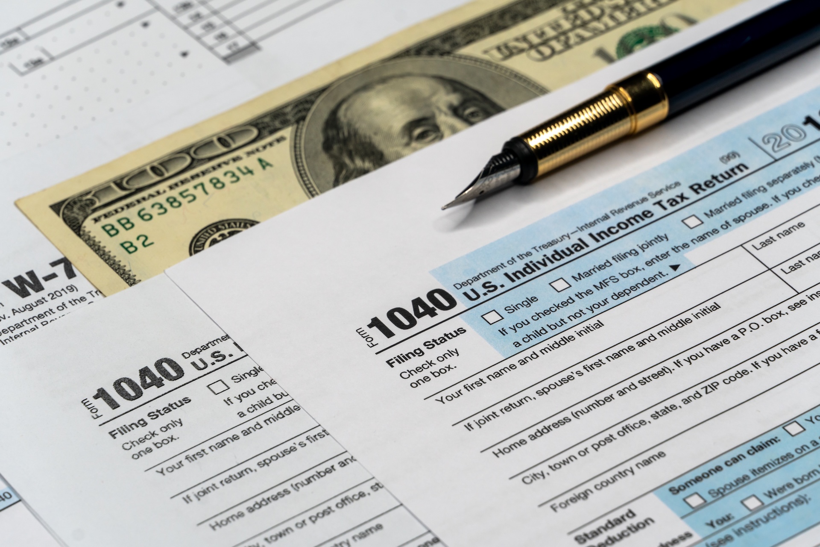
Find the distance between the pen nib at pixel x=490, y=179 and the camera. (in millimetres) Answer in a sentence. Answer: Along the camera's viewing axis, the pen nib at pixel x=490, y=179 is 241 millimetres out.
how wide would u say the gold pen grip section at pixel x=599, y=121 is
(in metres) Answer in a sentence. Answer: The estimated width of the gold pen grip section at pixel x=599, y=121 is 0.009 metres.
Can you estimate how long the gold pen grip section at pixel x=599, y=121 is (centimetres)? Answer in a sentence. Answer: The longest measurement of the gold pen grip section at pixel x=599, y=121 is around 2.8 centimetres.
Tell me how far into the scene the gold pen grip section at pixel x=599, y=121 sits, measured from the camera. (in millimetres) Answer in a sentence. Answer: The distance between the lens and the gold pen grip section at pixel x=599, y=121 is 246 millimetres.
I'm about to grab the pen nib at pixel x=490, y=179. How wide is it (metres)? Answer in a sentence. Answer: In reality, the pen nib at pixel x=490, y=179 is 0.005 metres wide.
